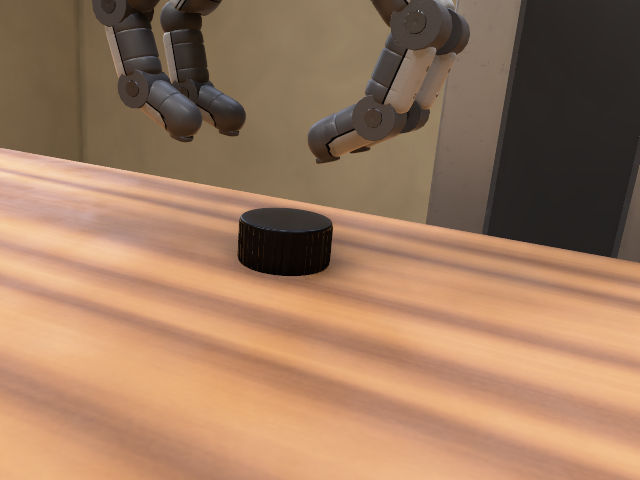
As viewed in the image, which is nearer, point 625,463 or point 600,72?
point 625,463

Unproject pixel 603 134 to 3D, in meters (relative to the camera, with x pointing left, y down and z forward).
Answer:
(-0.290, -0.108, 0.602)

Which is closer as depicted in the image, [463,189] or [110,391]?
[110,391]

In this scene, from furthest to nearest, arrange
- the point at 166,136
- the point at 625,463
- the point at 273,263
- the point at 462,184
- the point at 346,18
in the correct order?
the point at 166,136
the point at 346,18
the point at 462,184
the point at 273,263
the point at 625,463

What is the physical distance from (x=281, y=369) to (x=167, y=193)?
0.232 metres

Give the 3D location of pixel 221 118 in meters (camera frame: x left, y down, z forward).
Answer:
(0.046, -0.056, 0.272)

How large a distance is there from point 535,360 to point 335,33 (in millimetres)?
2864

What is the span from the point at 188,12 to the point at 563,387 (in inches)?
8.59

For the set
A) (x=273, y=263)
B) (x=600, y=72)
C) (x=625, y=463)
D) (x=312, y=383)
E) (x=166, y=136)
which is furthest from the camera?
(x=166, y=136)

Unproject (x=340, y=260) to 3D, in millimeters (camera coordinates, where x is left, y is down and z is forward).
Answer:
(-10, 10, 278)

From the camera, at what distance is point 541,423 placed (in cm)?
15.9

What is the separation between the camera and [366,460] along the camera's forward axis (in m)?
0.137

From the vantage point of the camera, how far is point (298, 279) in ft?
0.815

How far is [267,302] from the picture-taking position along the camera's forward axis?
0.729ft

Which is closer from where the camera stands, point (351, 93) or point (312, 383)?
point (312, 383)

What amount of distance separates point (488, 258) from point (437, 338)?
0.359 ft

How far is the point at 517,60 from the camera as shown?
0.617 metres

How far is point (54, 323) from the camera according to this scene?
0.191 metres

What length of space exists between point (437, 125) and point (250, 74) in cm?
102.6

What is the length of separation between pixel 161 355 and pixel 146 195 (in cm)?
21.1

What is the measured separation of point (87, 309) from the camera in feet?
0.666

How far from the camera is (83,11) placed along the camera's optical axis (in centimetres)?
341.3

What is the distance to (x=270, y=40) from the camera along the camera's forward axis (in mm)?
3002
